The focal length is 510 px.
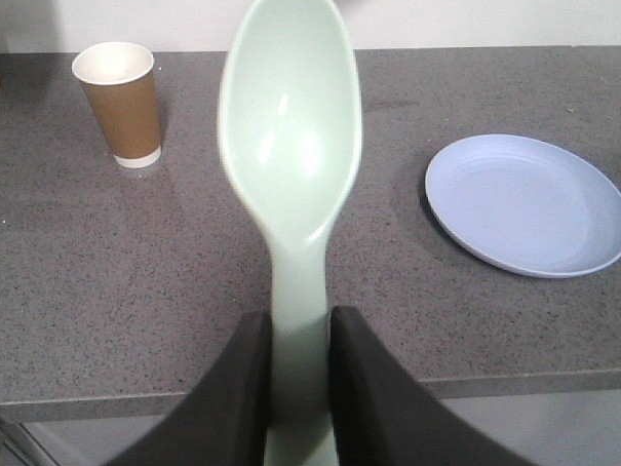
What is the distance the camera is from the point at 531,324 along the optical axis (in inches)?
19.88

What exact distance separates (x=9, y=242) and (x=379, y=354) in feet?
1.85

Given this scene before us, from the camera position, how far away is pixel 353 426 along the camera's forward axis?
91 millimetres

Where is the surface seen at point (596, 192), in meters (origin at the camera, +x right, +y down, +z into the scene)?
(0.337, -0.048, 0.609)

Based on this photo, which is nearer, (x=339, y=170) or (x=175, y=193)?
(x=339, y=170)

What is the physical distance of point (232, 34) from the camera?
802mm

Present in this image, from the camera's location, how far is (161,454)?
6.5 cm

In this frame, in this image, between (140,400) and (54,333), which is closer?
(140,400)

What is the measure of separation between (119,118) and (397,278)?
357 millimetres

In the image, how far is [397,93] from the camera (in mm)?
772

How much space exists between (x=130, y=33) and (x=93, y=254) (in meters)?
0.44

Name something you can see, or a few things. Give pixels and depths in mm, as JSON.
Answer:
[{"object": "brown paper cup", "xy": [121, 103], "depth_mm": 550}, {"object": "mint-green spoon", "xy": [292, 134], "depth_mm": 146}]

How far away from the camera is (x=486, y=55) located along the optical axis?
2.815ft

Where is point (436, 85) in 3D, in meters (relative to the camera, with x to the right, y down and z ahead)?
(0.197, -0.230, 0.789)

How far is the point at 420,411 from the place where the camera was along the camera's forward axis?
79 millimetres

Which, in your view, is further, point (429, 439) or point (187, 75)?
point (187, 75)

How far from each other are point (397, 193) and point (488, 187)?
0.11m

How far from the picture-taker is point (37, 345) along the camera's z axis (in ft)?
1.53
